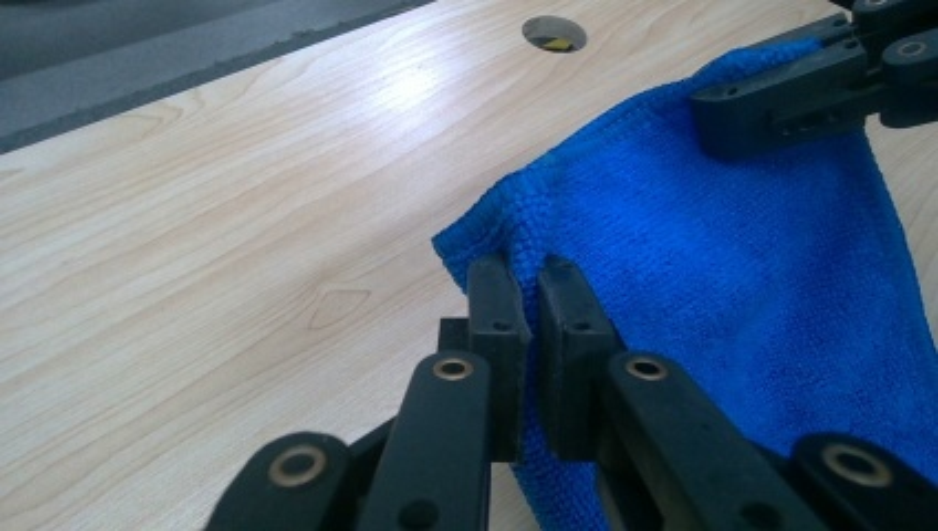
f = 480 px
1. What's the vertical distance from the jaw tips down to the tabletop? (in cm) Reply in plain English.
The drop is 9.8 cm.
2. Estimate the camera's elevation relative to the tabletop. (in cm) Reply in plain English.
The camera is at 19.5 cm.
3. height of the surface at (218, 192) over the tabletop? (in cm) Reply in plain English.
It's 0.0 cm up.
